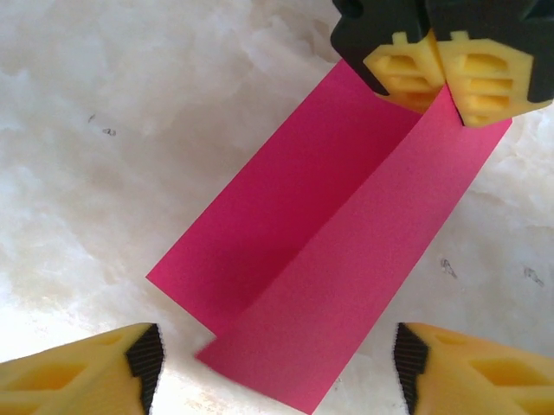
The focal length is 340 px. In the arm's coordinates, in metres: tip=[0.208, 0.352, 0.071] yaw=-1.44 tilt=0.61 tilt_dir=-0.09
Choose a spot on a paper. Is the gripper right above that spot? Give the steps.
Paper: at (268, 263)
Where the gripper would land: (256, 308)
Gap right in the picture ≈ 0.006 m
Gap up in the picture ≈ 0.020 m
Picture right, in the arm's axes = (cos(yaw), sin(yaw)) = (cos(-1.44), sin(-1.44)) = (0.130, -0.991)
Picture up, in the arm's axes = (-sin(yaw), cos(yaw)) = (0.991, 0.130)
Move = gap right × picture right + gap up × picture up = 0.006 × (0.130, -0.991) + 0.020 × (0.991, 0.130) = (0.021, -0.003) m
New position = tip + move = (0.208, 0.352) + (0.021, -0.003) = (0.229, 0.349) m
Length of the move = √(0.021² + (-0.003)²) = 0.021 m
Lined up (within 0.02 m)? 0.021 ≥ 0.02, so no
